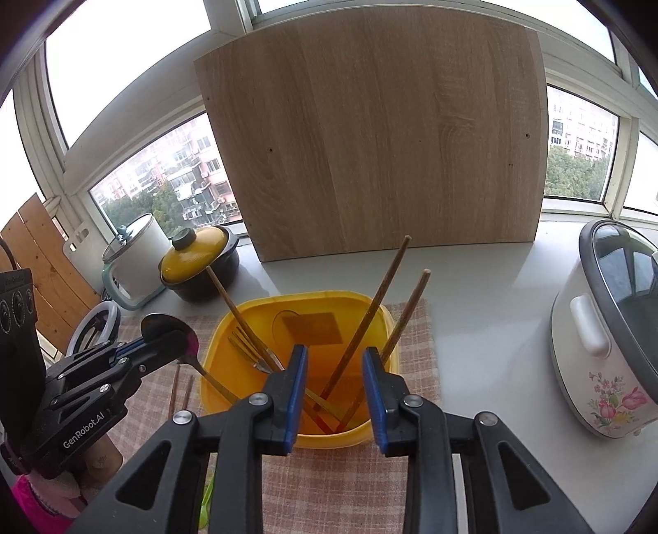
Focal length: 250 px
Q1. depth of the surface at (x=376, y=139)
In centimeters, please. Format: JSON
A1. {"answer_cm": 31.6}

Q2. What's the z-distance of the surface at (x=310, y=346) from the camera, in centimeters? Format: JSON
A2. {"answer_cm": 25.3}

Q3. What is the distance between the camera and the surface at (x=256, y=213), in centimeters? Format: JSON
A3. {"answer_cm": 41.7}

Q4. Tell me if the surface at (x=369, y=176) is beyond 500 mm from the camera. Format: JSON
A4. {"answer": false}

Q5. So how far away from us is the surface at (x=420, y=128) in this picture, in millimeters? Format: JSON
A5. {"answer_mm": 295}

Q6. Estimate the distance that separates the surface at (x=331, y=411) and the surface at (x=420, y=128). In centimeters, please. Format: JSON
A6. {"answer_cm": 38.0}

